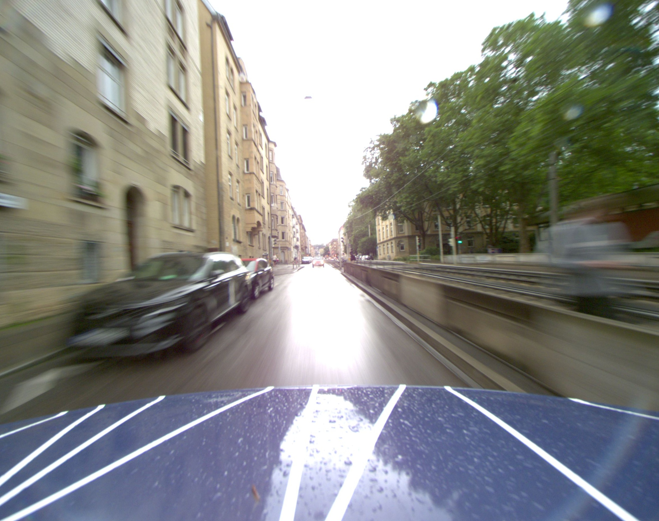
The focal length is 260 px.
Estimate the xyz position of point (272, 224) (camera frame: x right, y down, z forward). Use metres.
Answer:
(-8.54, -5.19, 36.77)

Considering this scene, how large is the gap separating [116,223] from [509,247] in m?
38.0

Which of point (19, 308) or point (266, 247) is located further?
point (266, 247)

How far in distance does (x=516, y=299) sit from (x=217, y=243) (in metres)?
17.1

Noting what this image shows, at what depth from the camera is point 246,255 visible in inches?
912

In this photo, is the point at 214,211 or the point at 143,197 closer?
the point at 143,197

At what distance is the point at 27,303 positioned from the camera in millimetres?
5376

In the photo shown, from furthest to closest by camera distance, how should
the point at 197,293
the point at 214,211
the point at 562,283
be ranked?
the point at 214,211 > the point at 197,293 > the point at 562,283

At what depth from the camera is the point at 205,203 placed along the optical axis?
1784 cm

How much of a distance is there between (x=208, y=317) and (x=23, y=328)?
448 cm

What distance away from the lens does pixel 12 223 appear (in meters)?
5.23

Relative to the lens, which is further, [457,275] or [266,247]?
[266,247]

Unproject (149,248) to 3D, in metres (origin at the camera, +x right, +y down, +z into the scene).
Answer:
(-7.15, -0.49, 9.75)

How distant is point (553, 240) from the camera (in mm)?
2819

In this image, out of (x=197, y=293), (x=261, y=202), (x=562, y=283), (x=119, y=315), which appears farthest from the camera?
(x=261, y=202)

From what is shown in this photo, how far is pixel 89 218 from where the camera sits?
281 inches

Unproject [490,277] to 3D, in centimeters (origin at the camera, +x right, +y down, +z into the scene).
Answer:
(801, 86, 1339)

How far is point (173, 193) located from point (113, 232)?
4.14m

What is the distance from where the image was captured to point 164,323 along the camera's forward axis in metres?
3.62

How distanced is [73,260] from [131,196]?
3.81 m

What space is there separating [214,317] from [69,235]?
528cm

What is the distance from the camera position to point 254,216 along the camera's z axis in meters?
23.8

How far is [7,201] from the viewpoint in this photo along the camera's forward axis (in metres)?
5.09
